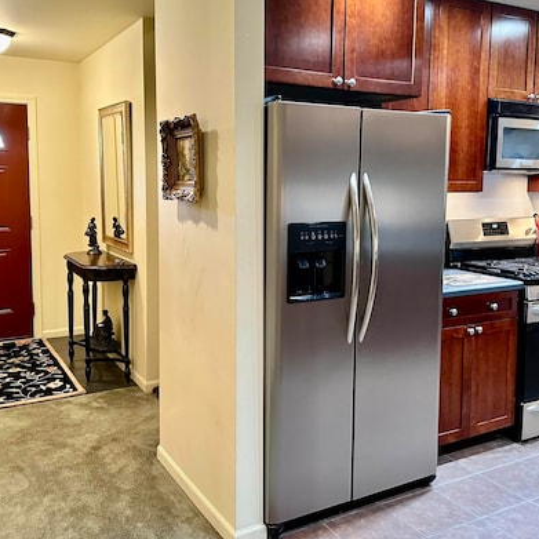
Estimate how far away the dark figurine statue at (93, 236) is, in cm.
478.1
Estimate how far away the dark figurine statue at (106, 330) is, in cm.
459.4
